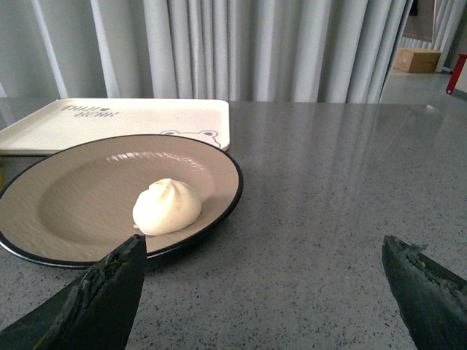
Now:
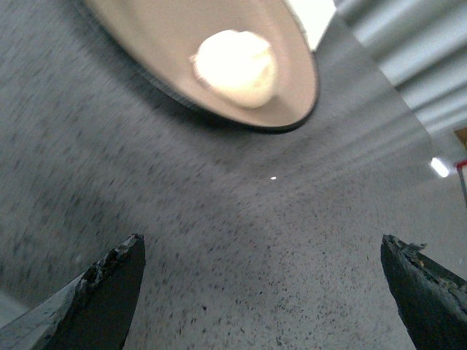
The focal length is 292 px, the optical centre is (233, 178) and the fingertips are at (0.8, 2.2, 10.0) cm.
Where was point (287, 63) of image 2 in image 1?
[206, 171]
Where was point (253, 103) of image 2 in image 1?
[192, 217]
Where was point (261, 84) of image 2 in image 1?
[181, 204]
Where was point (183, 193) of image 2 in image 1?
[193, 319]
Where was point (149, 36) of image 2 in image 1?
[100, 240]
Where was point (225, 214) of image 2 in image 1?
[238, 308]
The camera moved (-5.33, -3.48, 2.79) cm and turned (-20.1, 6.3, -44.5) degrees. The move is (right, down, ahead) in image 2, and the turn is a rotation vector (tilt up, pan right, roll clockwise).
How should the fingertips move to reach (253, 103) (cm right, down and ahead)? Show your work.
Same point in image 1: (192, 217)
Lens distortion: small
With the camera's turn undone = (192, 217) rotated by (20.1, -6.3, 44.5) degrees = (183, 68)
Parallax in x = 183 - 253 = -70 px
Pixels from centre = 183 - 233 = -50 px
Depth = (focal length × move right - pixels from centre × move ahead) / parallax = (292 × (-5.33) - (-50) × 2.79) / (-70) = (-1556.36 - (-139.5)) / (-70) = -1416.86 / (-70) = 20.2 cm
Right of the camera = (x - centre x) × depth / focal length = (253 - 233) × 20.2 / 292 = 1.4 cm
Down from the camera = (y - centre y) × depth / focal length = (103 - 178) × 20.2 / 292 = -5.2 cm
Offset = (right, down, depth) - fingertips = (1.4, -5.2, 20.2) - (0.8, 2.2, 10.0) = (0.6, -7.4, 10.2) cm
Between the fingers? no
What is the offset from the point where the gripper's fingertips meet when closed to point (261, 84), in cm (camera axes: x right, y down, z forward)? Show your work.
Same point in image 1: (181, 204)
Lens distortion: small
With the camera's turn undone = (181, 204) rotated by (20.1, -6.3, 44.5) degrees = (183, 48)
Parallax in x = 183 - 261 = -78 px
Pixels from centre = 183 - 233 = -50 px
Depth = (focal length × move right - pixels from centre × move ahead) / parallax = (292 × (-5.33) - (-50) × 2.79) / (-78) = (-1556.36 - (-139.5)) / (-78) = -1416.86 / (-78) = 18.2 cm
Right of the camera = (x - centre x) × depth / focal length = (261 - 233) × 18.2 / 292 = 1.7 cm
Down from the camera = (y - centre y) × depth / focal length = (84 - 178) × 18.2 / 292 = -5.9 cm
Offset = (right, down, depth) - fingertips = (1.7, -5.9, 18.2) - (0.8, 2.2, 10.0) = (0.9, -8.1, 8.2) cm
Between the fingers? no
